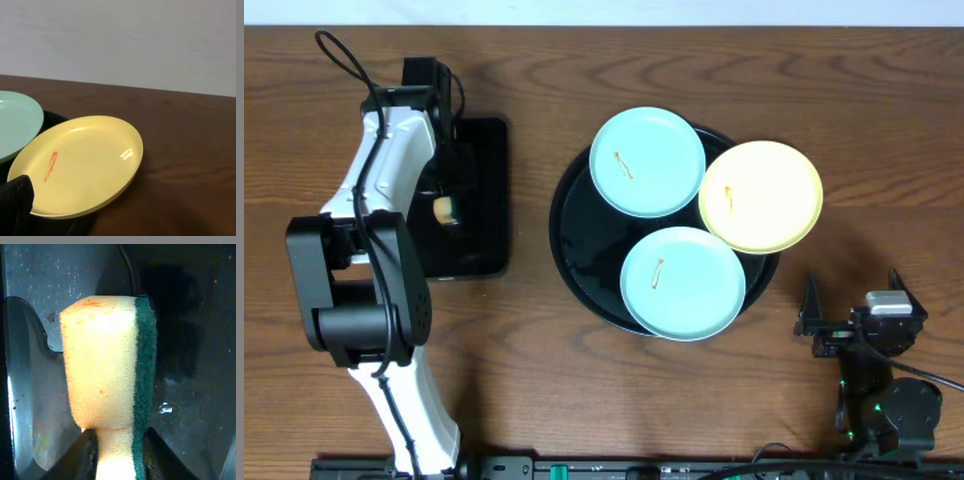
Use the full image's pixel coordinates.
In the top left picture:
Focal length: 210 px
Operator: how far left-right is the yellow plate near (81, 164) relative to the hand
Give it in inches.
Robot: Probably 3.2 in left.
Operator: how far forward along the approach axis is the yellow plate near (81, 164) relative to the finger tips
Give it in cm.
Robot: Close to 18.8 cm.
